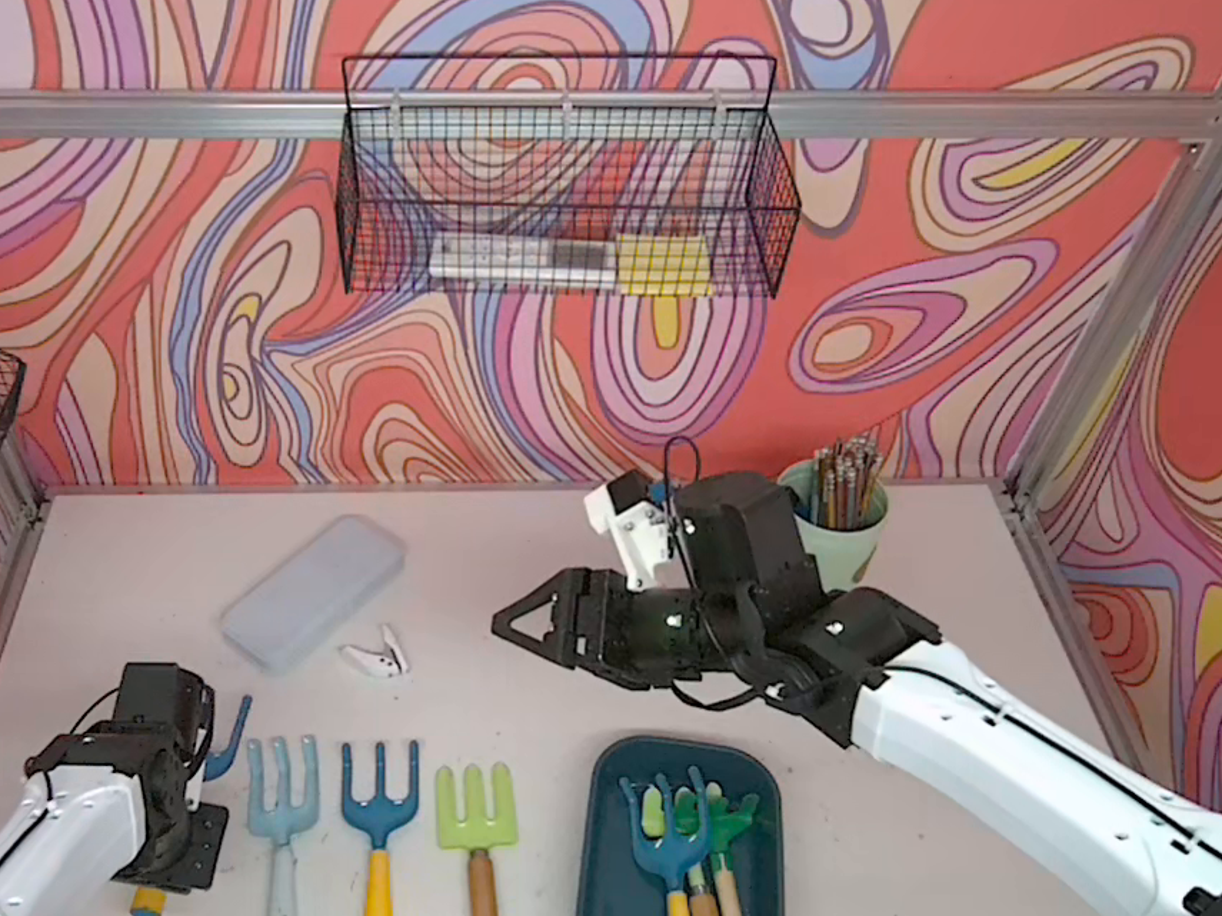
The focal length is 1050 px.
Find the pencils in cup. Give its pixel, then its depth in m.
(846, 470), 0.995 m
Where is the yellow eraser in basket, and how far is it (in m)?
(668, 255), 0.926 m
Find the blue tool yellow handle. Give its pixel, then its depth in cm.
(672, 855), 92.6 cm
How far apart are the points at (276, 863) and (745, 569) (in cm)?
52.0
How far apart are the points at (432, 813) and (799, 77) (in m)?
0.737
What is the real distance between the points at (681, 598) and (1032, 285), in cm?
66.6
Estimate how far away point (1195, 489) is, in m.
0.989
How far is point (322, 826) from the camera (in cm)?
96.4
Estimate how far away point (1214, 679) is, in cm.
95.7
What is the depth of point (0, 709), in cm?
105.6
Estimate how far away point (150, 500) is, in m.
1.264
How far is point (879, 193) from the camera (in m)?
1.005
